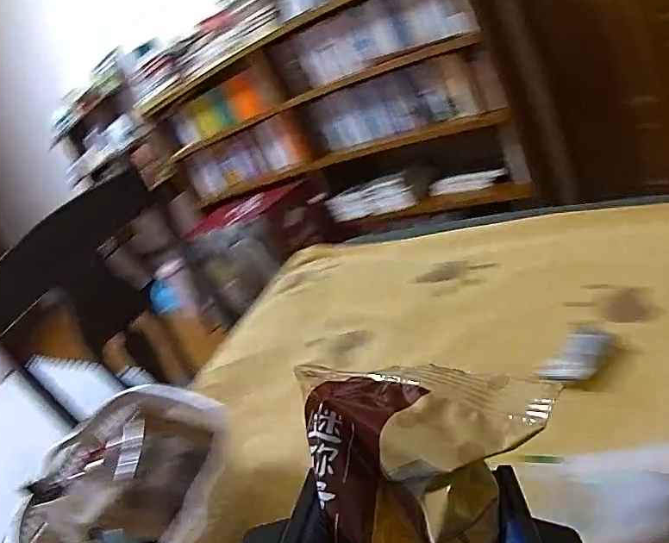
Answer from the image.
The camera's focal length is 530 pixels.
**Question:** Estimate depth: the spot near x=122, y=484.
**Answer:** around 28 centimetres

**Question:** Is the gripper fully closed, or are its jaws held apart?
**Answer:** The gripper's jaws are held apart, with an item between them.

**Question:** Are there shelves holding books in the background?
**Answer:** Yes, there are shelves filled with what appear to be books in the background.

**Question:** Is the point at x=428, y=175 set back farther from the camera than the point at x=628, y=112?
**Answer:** yes

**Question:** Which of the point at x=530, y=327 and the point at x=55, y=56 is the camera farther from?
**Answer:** the point at x=55, y=56

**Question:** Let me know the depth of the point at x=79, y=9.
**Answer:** around 254 centimetres

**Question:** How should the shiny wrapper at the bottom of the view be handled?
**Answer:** It should be held gently but securely, as its thin, flexible material crumples easily.

